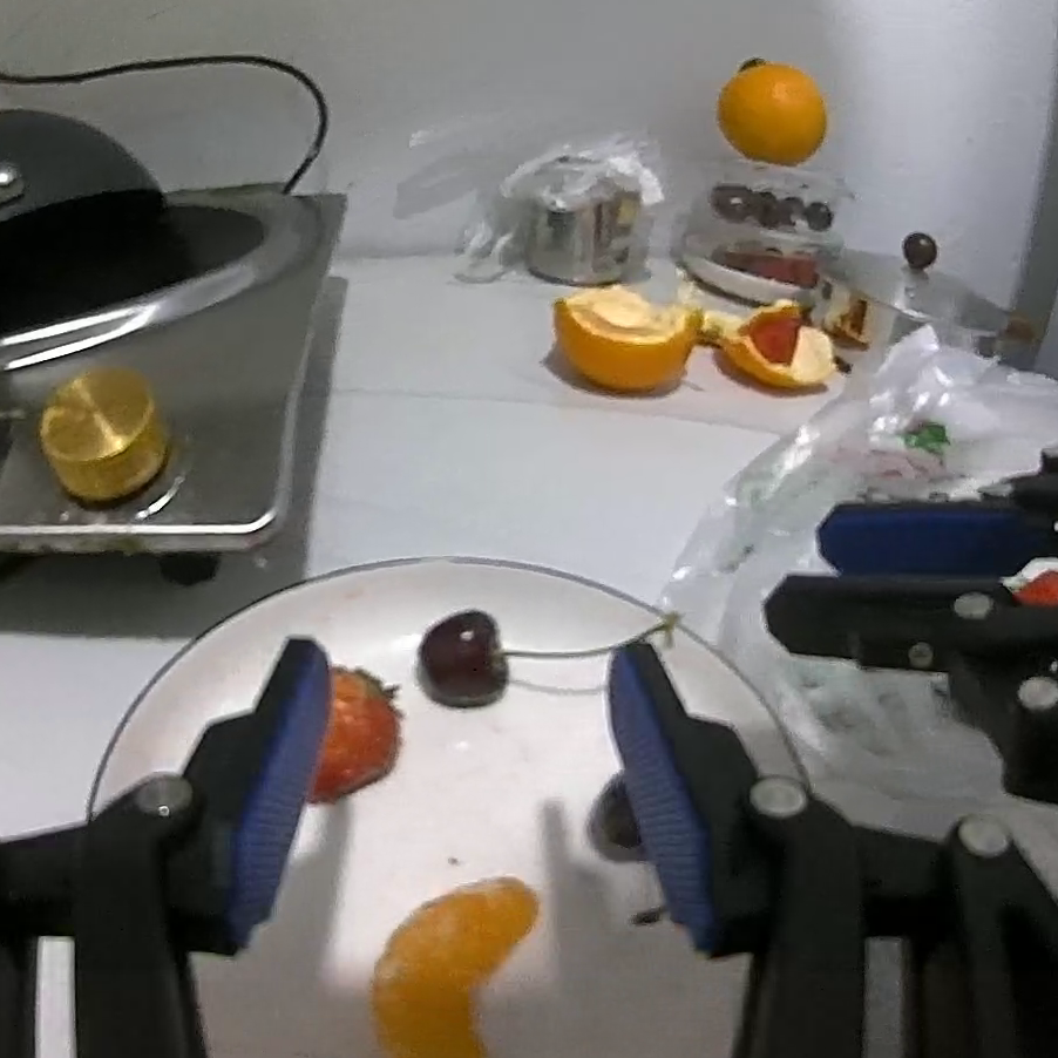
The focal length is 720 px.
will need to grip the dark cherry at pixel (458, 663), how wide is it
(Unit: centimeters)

3 centimeters.

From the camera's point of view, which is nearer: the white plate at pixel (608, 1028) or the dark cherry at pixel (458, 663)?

The white plate.

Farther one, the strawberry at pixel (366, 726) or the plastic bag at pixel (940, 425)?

The plastic bag.

